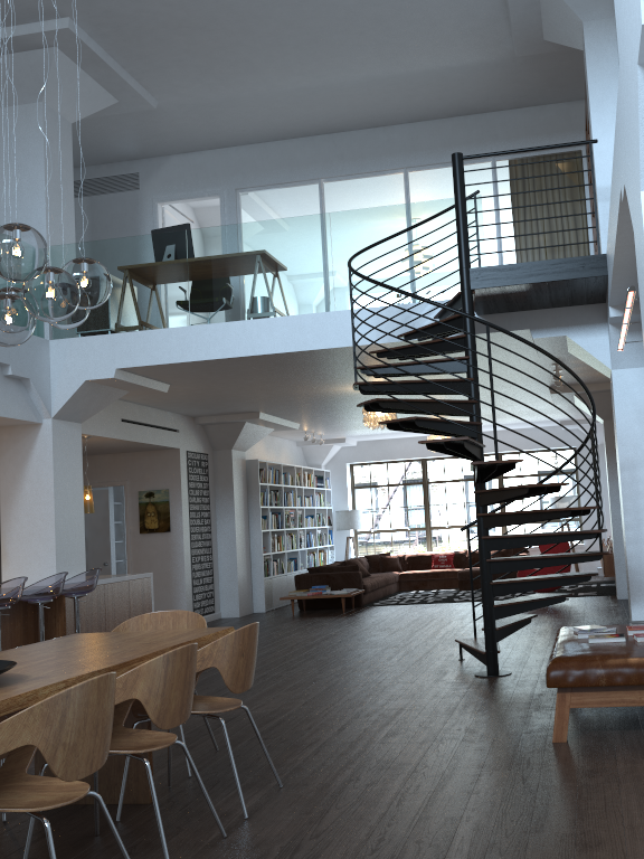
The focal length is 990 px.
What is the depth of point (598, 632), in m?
6.45
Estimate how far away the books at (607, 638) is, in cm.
619.7
